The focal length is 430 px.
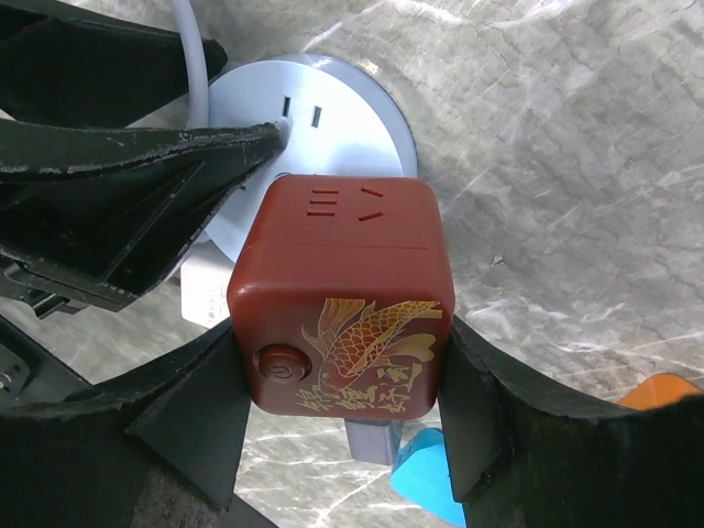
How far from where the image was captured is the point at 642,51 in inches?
5.93

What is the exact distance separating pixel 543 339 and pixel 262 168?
15.8 cm

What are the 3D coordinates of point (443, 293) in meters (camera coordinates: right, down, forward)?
(0.020, 0.007, 0.103)

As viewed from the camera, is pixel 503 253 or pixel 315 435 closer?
pixel 503 253

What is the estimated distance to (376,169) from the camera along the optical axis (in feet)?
0.548

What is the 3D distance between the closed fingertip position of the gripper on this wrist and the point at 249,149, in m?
0.069

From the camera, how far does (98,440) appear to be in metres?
0.059

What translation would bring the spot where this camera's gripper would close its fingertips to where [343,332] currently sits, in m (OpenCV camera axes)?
(0.001, -0.001, -0.041)

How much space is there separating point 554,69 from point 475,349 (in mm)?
119

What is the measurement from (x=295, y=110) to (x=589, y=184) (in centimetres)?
12.2

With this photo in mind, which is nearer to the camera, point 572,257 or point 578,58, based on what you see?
point 578,58

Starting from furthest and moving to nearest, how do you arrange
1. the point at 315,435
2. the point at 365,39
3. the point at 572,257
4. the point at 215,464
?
1. the point at 315,435
2. the point at 572,257
3. the point at 365,39
4. the point at 215,464

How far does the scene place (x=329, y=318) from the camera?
0.106m

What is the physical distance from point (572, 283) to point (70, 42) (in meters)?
0.219

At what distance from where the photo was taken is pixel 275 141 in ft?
0.545

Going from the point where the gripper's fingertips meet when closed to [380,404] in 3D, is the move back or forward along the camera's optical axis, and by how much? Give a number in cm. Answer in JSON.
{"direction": "back", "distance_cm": 2.2}

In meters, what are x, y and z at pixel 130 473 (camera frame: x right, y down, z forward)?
(-0.036, 0.033, 0.067)

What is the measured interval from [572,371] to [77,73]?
9.94 inches

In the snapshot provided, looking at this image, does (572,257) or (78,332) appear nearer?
(572,257)

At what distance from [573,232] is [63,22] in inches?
8.07

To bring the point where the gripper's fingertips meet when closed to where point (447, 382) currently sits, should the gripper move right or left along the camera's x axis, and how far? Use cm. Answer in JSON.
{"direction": "right", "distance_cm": 2.9}

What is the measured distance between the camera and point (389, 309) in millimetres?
103

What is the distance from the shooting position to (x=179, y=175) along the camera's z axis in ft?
0.472

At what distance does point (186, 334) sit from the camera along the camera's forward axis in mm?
288

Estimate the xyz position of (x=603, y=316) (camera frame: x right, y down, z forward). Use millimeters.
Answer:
(114, 26, 202)

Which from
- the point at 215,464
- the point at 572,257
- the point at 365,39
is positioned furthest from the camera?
the point at 572,257

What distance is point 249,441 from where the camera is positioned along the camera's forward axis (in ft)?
1.071
